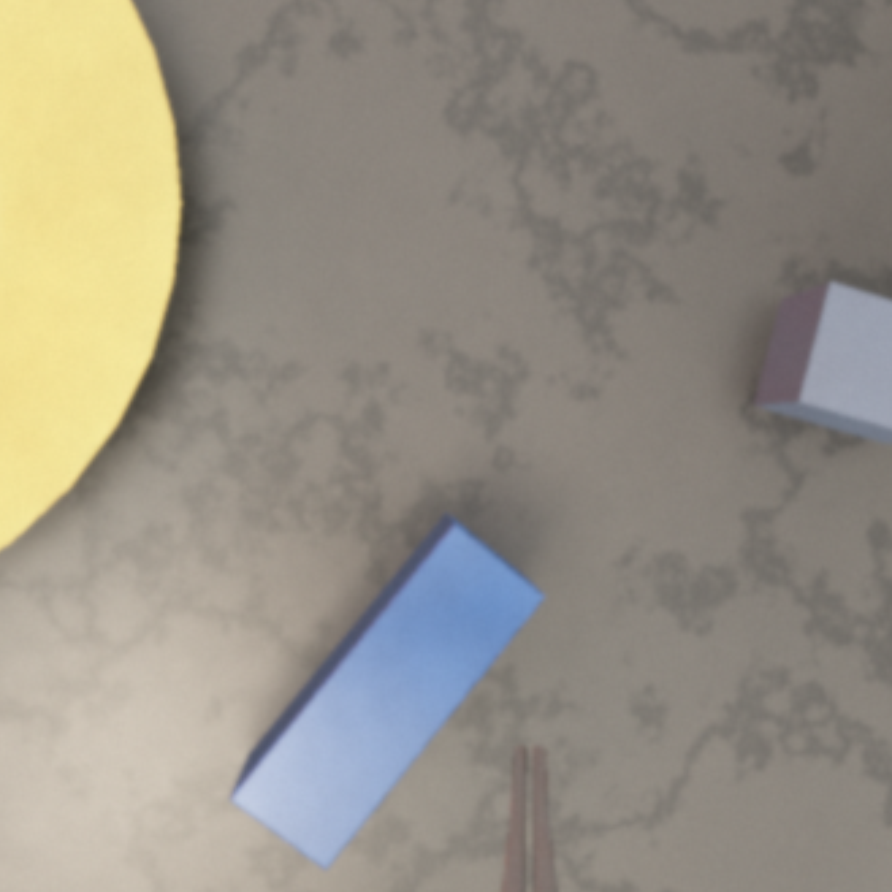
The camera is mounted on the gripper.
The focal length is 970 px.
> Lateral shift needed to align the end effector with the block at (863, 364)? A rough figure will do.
right 9 cm
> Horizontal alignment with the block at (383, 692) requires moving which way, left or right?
left
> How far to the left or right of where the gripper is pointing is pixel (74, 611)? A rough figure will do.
left 13 cm
